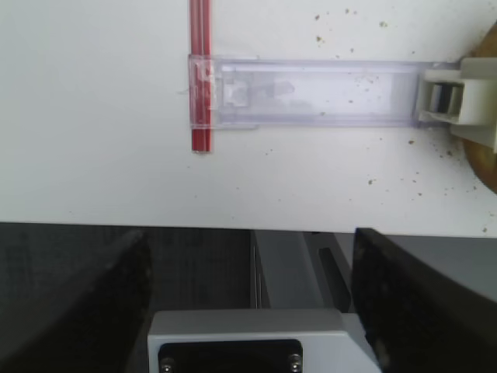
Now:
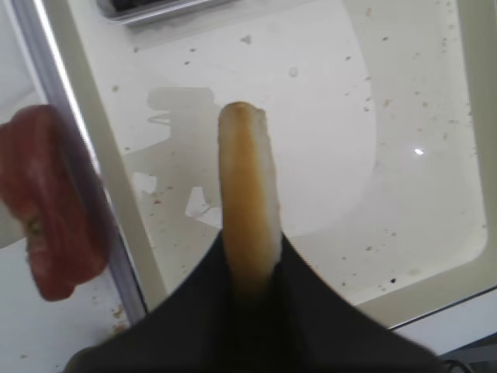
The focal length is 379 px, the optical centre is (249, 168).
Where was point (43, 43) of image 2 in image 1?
out of view
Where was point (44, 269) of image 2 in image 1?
out of view
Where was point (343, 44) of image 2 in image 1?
out of view
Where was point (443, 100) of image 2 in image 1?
out of view
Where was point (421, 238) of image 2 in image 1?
out of view
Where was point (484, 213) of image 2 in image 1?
out of view
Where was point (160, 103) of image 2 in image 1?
out of view
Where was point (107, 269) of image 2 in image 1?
out of view
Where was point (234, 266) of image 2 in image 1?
on the gripper
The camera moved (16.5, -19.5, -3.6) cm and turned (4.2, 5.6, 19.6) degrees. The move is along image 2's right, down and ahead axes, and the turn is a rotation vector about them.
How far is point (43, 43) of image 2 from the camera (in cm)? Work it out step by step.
In image 1: out of view, so can't triangulate
Depth ≈ 21.5 cm
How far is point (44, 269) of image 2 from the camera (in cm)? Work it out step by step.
In image 1: out of view, so can't triangulate
Depth ≈ 18.2 cm
